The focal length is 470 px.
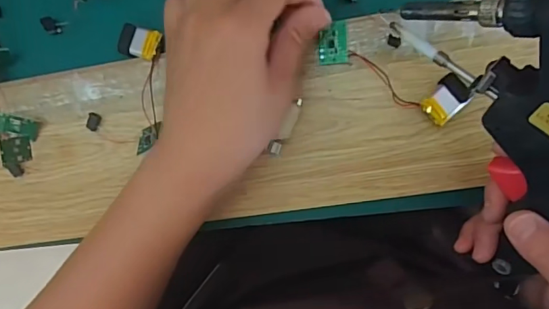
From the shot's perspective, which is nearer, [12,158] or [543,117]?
[543,117]

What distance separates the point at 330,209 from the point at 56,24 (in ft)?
0.773

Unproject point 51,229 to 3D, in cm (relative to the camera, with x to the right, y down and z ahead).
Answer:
(-16.6, 5.6, 34.9)

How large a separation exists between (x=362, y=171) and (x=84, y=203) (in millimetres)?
202

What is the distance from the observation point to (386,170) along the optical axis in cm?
31.3

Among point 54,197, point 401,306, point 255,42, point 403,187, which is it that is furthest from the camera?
point 54,197

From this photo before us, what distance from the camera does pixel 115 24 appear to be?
0.348 metres

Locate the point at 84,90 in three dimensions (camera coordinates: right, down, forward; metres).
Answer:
(-0.134, -0.044, 0.341)

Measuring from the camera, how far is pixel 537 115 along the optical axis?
20.9 centimetres

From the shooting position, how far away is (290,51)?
27.8 centimetres

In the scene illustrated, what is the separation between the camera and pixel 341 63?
313mm

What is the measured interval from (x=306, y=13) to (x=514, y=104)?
0.416 feet

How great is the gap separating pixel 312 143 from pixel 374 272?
0.318 feet

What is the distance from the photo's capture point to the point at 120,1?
344 millimetres

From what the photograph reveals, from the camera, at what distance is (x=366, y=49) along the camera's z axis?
31.3cm

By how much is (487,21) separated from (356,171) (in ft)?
0.437

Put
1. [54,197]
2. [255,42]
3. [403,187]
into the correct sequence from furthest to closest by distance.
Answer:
[54,197]
[403,187]
[255,42]

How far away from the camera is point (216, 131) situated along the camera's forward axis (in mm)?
256

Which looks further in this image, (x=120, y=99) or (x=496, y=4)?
(x=120, y=99)

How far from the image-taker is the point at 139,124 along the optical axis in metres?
0.335

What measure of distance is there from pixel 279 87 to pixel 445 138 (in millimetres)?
118

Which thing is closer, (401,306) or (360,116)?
(401,306)

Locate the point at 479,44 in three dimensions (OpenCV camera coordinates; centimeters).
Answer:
(12.8, -6.7, 29.9)
